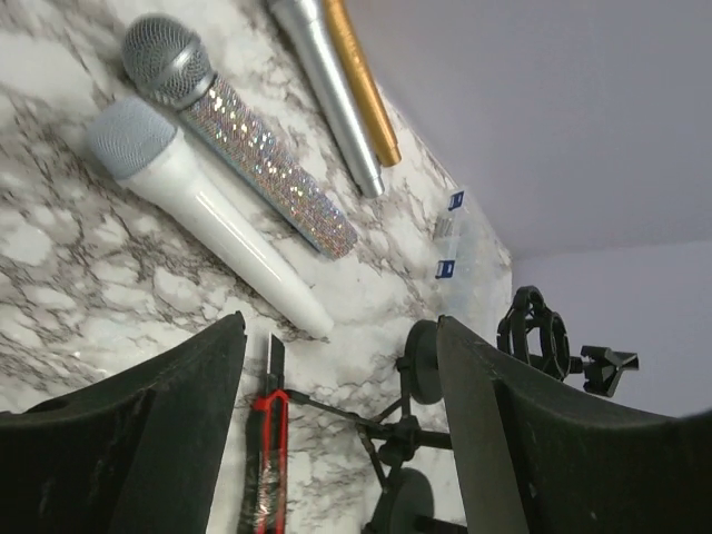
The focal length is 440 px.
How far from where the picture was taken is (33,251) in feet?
0.761

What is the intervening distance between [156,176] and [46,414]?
20.6 centimetres

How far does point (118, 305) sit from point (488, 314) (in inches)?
25.85

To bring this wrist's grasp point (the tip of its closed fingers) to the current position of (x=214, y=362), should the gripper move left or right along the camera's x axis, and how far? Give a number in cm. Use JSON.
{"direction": "left", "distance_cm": 3.2}

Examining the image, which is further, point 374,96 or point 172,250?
point 374,96

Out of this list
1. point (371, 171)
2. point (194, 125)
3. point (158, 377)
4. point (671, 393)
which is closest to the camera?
point (158, 377)

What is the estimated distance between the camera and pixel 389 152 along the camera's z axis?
509 mm

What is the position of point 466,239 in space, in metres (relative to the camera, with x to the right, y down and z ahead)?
(0.182, -0.055, 0.737)

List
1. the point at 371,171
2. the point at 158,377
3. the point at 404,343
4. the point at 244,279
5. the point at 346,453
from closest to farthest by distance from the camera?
the point at 158,377
the point at 244,279
the point at 346,453
the point at 371,171
the point at 404,343

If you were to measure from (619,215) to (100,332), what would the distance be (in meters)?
0.800

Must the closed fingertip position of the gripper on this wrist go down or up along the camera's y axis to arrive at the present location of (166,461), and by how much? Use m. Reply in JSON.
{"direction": "down", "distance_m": 0.020}

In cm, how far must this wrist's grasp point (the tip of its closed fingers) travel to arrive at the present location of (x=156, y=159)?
16.7

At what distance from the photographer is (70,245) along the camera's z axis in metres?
0.247

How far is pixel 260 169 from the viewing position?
0.334 m

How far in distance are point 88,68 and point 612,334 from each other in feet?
2.914

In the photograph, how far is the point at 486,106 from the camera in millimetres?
568

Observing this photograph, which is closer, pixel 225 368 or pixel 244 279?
pixel 225 368

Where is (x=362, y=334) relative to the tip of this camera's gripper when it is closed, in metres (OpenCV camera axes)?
(0.010, 0.048, 0.320)

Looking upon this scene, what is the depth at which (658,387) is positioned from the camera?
2.464ft

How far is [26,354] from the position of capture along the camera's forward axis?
0.736ft

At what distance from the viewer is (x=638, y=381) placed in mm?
772

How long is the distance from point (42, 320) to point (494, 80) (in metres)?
0.518

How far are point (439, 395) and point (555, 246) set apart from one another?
48.9 cm

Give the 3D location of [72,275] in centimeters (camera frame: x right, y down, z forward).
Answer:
(-16.3, 0.2, 24.6)

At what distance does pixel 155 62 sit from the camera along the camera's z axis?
255mm

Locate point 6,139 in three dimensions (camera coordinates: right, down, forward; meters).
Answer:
(-0.185, -0.070, 0.226)

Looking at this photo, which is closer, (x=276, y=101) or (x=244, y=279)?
(x=244, y=279)
